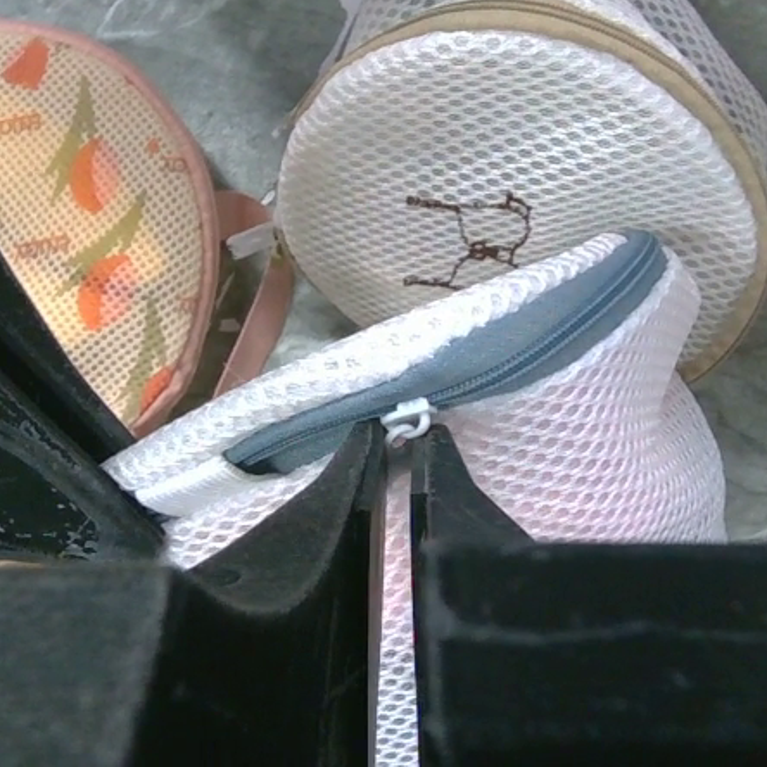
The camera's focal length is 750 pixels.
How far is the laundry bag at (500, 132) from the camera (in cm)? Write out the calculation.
Real span: about 12.8 cm
Edges: (303, 101), (765, 175)
Span in the image = sqrt((765 - 303)^2 + (175 - 101)^2) = 468 px
Distance = focal length * real span / span in the image = 750 * 12.8 / 468 = 20.5 cm
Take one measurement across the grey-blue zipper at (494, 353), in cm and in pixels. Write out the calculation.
Real span: about 9.3 cm
Edges: (275, 473), (665, 261)
Span in the image = sqrt((665 - 275)^2 + (473 - 261)^2) = 444 px
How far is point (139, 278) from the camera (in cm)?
28.6
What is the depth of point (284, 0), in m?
0.350
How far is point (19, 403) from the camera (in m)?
0.135
